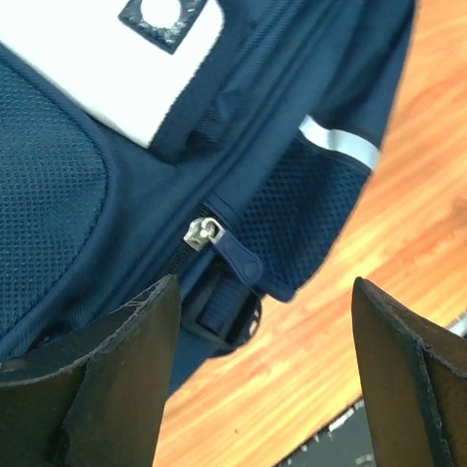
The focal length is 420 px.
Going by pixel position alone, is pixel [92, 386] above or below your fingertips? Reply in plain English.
In the 2D image, pixel [92, 386] is below the fingertips.

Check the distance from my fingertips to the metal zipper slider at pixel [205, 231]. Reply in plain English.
Measured at the fingertips, my distance to the metal zipper slider at pixel [205, 231] is 3.7 cm.

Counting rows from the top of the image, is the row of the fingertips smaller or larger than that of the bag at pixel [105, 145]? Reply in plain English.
The row number is larger for the fingertips.

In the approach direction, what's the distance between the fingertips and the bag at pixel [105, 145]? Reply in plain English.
The along-axis distance from the fingertips to the bag at pixel [105, 145] works out to 3.4 cm.

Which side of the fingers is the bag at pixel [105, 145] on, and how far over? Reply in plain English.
To be in line with the bag at pixel [105, 145], the fingertips should slide 5.5 cm left.

